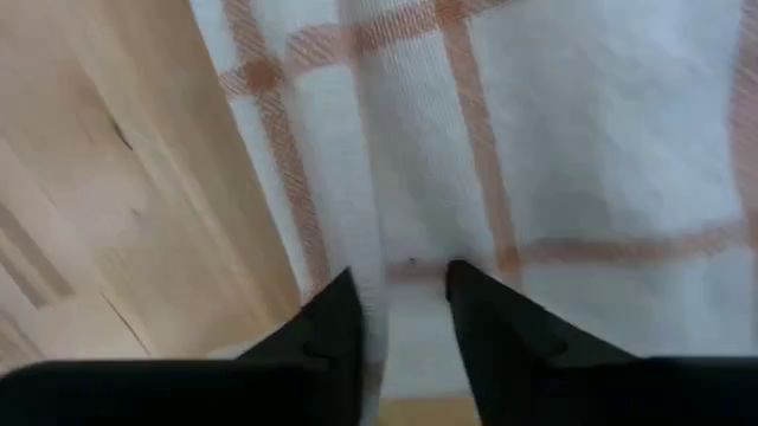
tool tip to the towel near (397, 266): 0.6 cm
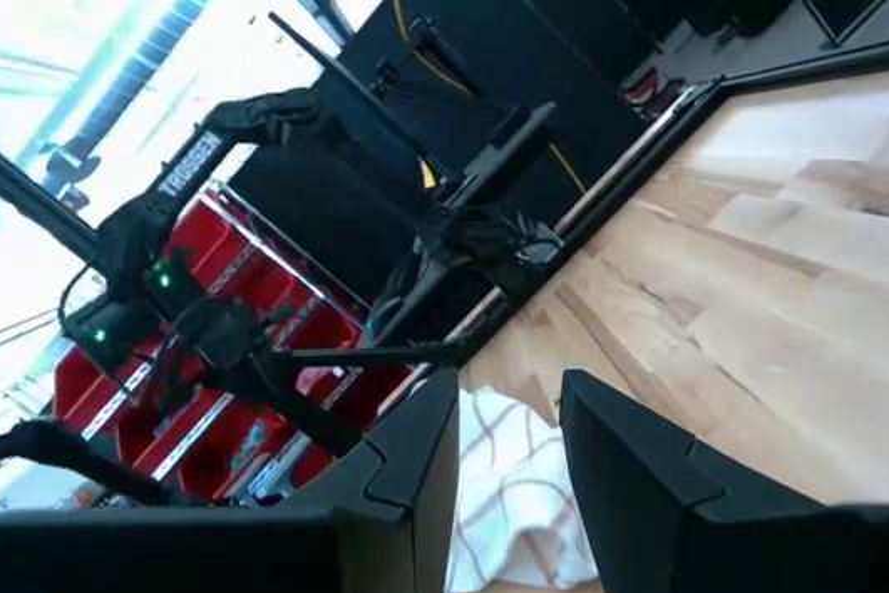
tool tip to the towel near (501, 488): 39.2 cm
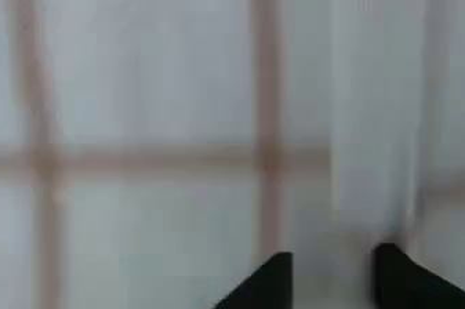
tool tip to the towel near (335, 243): 1.3 cm
